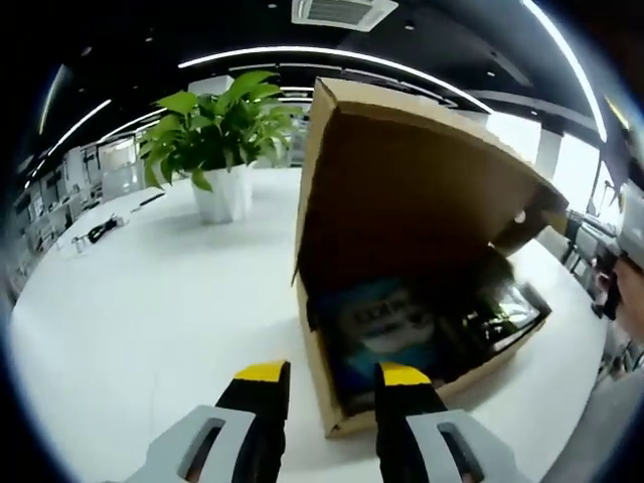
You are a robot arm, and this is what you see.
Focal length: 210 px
In this image, the depth of the blue packet at x=387, y=332 is roughly 19 cm.
The scene depth at point x=204, y=341 is 20 cm.
Looking at point x=476, y=372 and point x=179, y=362, what sits nearer the lens is point x=476, y=372.
The depth of point x=447, y=385 is 11 cm.
